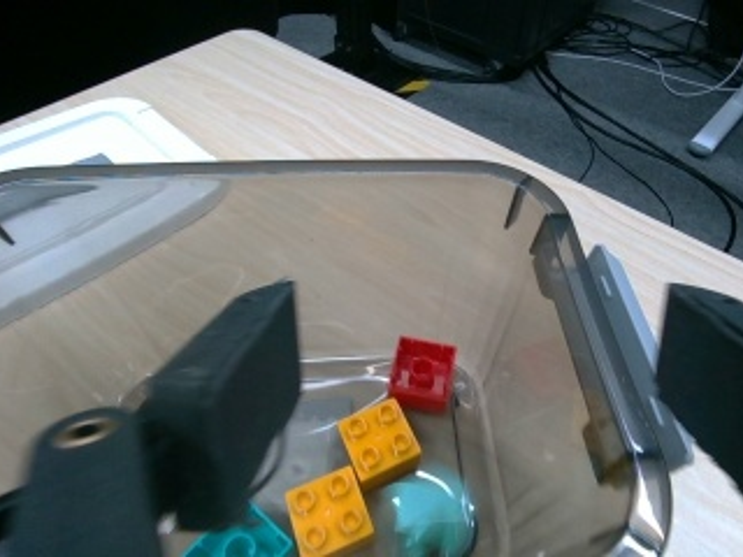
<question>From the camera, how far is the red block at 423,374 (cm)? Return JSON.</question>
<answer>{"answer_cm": 26.9}</answer>
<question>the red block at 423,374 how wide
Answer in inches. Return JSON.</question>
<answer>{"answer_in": 1.2}</answer>
